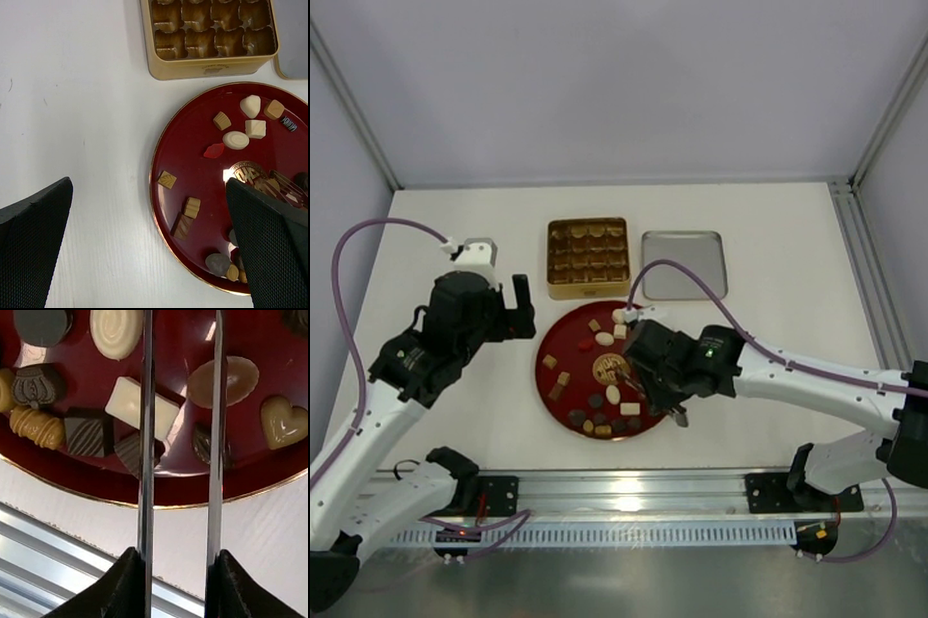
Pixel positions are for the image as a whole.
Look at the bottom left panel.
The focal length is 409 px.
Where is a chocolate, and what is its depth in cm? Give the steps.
Location: (118, 318)
Edges: (89, 318), (142, 318)
Span in the image = 142 - 89 = 53 px
Real span ~ 2.6 cm
Distance from the camera = focal length * real span / span in the image = 409 * 2.6 / 53 = 20.1 cm
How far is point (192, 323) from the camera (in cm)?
21.1
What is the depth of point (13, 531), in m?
0.283
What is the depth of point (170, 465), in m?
0.245
